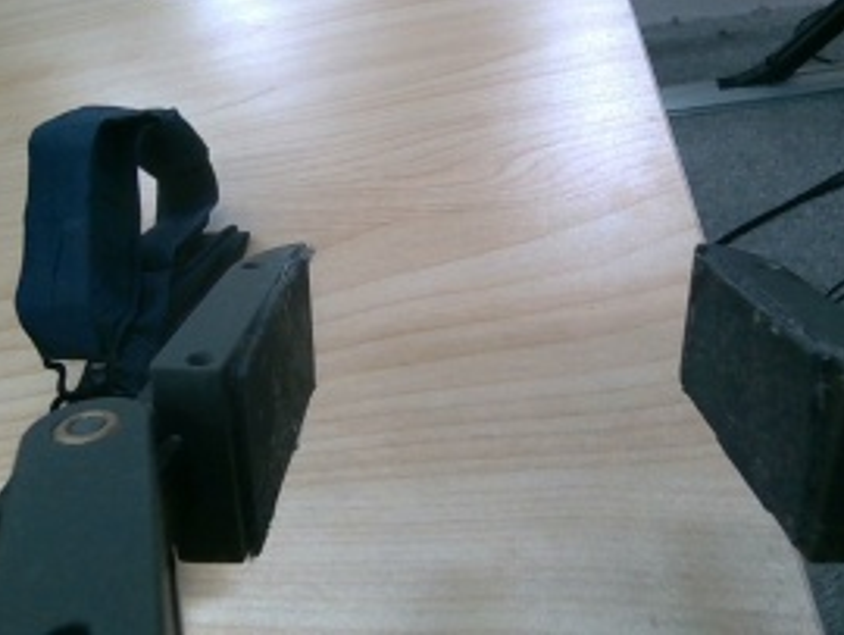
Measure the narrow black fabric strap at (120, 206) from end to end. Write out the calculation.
Physical size ≈ 6.6 cm
Edges: (107, 367), (128, 111)
Size in pixels = √((128 - 107)² + (367 - 111)²) = 257 px
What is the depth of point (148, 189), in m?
0.250
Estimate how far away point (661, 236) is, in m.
0.181
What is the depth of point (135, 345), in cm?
16.6
